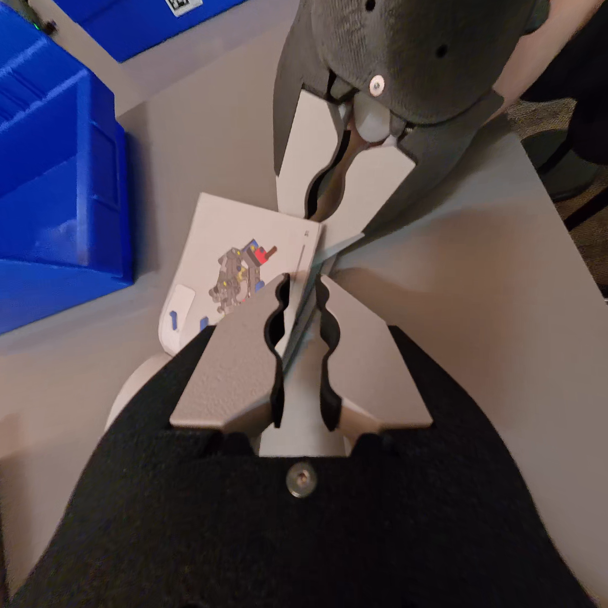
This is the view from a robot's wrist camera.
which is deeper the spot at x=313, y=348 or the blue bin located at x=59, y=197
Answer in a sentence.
The blue bin located at x=59, y=197, it's more distant.
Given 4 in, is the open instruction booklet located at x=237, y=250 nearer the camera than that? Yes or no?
No.
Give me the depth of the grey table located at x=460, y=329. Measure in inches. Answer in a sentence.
Its depth is about 6.0 in.
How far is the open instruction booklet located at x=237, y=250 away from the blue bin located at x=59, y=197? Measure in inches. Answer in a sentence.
I get 10.9 in.
